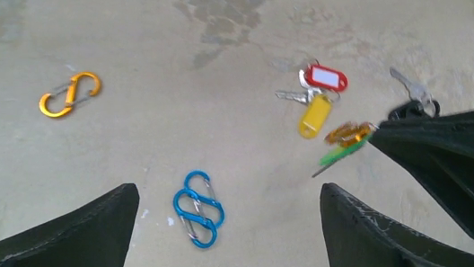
**After a quarter turn to the left, which edge would the red tag at (320, 75) be closer to, the bottom or top?
A. top
B. bottom**
A.

**If the gripper swept sideways toward the red tag at (320, 75), which of its sides, right or left, would the gripper reach last, as seen from the camera?
A. left
B. right**
B.

**Would the yellow tag at (316, 115) be left of centre in a horizontally flipped copy of this image?
A. no
B. yes**
B.

